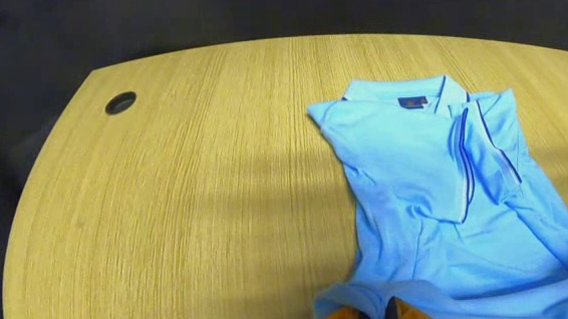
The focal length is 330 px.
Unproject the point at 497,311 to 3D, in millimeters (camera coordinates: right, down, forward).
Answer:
(157, 136, 181)

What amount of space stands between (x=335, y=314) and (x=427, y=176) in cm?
22.2

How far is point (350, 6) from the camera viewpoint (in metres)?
0.47

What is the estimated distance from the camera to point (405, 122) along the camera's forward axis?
352 millimetres

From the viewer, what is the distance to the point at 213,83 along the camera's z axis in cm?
48.1

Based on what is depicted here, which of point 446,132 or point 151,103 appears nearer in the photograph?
point 446,132

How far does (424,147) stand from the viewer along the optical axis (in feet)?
1.07

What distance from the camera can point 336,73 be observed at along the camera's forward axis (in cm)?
46.2

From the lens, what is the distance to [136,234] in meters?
0.31

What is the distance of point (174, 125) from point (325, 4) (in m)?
0.31

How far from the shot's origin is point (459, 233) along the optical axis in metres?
0.25

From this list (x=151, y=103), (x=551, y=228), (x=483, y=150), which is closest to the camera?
(x=551, y=228)

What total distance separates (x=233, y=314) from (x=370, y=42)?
502 millimetres

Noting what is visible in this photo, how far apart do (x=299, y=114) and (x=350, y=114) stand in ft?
0.23

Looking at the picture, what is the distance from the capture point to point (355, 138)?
1.132ft

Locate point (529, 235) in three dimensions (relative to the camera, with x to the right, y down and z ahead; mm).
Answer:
(233, 84, 236)

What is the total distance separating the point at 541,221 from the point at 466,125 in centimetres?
15.8

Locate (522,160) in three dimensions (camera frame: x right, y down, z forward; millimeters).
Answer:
(272, -3, 297)

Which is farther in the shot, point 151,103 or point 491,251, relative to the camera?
point 151,103

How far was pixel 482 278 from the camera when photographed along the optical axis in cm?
22.0

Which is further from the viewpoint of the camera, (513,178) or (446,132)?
(446,132)

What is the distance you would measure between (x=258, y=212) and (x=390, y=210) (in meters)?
0.13

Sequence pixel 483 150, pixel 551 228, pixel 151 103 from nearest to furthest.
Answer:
pixel 551 228, pixel 483 150, pixel 151 103
